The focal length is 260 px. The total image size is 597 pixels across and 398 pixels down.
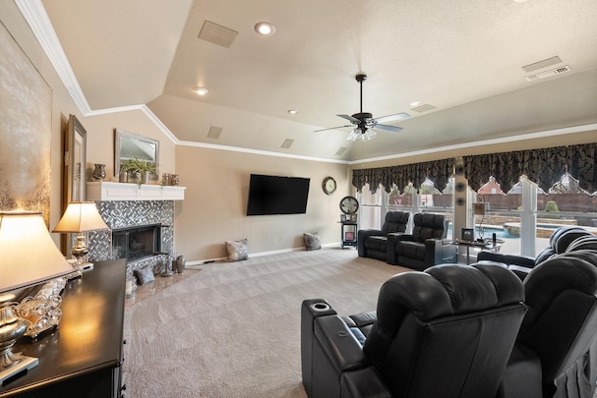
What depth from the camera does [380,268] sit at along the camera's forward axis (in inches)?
210

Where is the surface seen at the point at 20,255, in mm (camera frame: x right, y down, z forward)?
(-939, 193, 873)

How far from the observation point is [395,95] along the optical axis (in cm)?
406

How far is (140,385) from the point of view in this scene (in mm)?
2034

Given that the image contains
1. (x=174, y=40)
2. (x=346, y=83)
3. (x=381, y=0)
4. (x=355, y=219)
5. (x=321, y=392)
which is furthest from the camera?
(x=355, y=219)

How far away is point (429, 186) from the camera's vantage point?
643 centimetres

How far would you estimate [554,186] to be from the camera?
14.5ft

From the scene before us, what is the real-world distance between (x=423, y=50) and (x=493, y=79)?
1.46 meters

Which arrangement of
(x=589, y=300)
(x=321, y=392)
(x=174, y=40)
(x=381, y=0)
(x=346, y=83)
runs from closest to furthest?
(x=589, y=300)
(x=321, y=392)
(x=381, y=0)
(x=174, y=40)
(x=346, y=83)

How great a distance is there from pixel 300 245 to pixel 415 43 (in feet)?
17.8

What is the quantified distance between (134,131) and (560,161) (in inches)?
272

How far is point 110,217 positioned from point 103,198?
55 cm

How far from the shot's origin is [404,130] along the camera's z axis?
19.3ft

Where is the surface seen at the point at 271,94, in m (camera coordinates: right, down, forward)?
(-0.42, -1.65, 4.10)

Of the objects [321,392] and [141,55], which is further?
[141,55]

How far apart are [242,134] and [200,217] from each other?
2033mm

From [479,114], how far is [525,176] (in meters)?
1.38

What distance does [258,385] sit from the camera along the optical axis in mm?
2063

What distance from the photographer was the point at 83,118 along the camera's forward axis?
10.1 ft

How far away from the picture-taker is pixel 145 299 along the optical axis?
366 centimetres

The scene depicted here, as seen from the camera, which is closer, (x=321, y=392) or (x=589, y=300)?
(x=589, y=300)

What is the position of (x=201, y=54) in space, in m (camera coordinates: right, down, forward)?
(-1.10, -1.64, 2.92)

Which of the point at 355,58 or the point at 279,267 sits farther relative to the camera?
the point at 279,267
